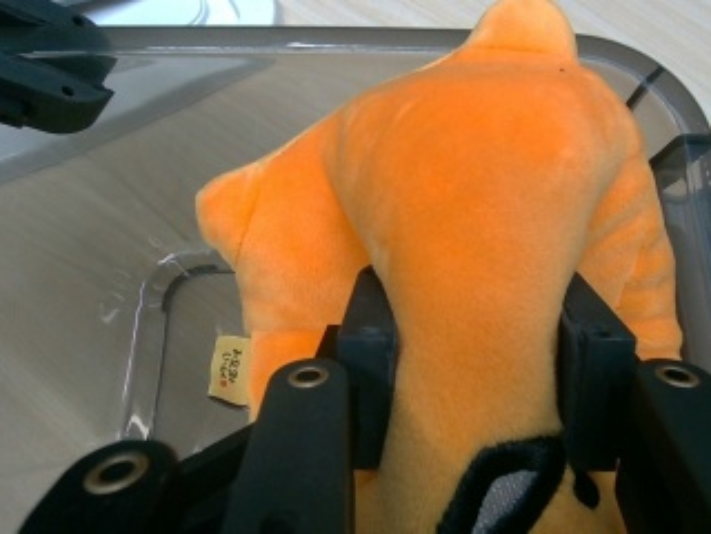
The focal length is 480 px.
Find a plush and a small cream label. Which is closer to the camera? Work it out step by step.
Plush: pixel (467, 183), depth: about 7.8 cm
Small cream label: pixel (232, 348), depth: about 23.1 cm
Depths: 7.8 < 23.1
Closer: plush
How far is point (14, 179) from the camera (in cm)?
26.0
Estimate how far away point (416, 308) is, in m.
0.077
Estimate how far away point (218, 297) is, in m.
0.245
